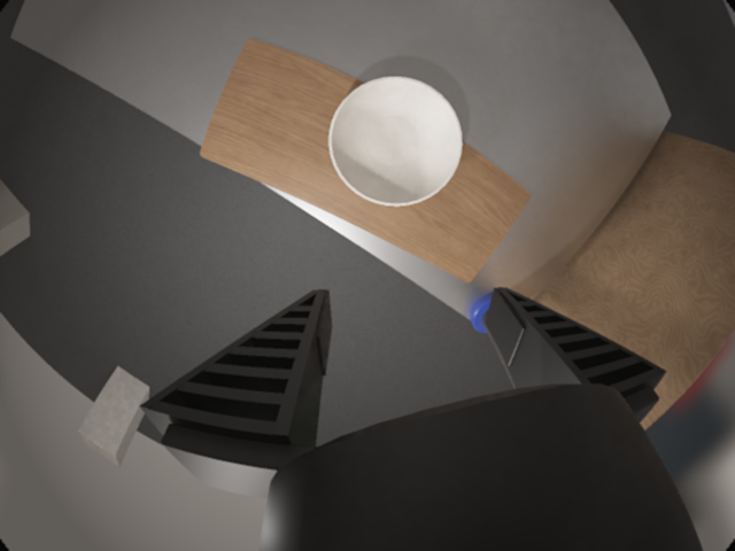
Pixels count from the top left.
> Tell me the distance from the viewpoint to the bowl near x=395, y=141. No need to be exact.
Depth: 377 mm.
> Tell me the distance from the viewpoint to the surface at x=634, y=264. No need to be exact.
Depth: 397 mm.
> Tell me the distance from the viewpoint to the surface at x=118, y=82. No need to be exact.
Depth: 275 mm.
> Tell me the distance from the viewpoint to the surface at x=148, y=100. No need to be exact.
Depth: 308 mm.
